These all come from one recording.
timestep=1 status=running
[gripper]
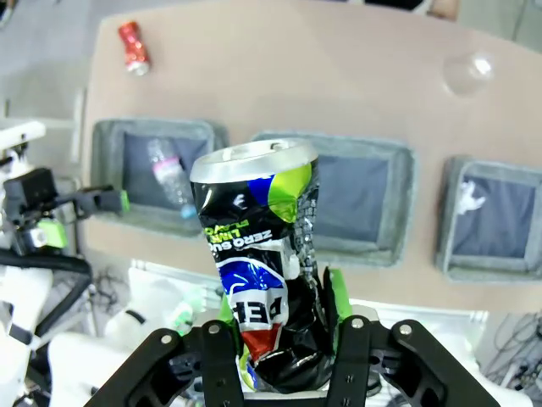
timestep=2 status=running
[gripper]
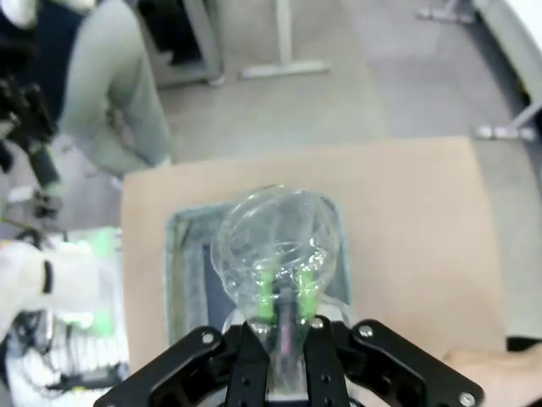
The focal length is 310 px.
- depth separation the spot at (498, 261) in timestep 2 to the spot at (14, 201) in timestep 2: 0.99 metres
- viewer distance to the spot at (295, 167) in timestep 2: 0.47 metres
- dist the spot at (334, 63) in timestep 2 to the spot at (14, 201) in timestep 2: 2.02 metres
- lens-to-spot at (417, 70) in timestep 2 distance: 1.51 metres
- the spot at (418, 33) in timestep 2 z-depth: 1.60 metres
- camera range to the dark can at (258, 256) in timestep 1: 0.10 metres
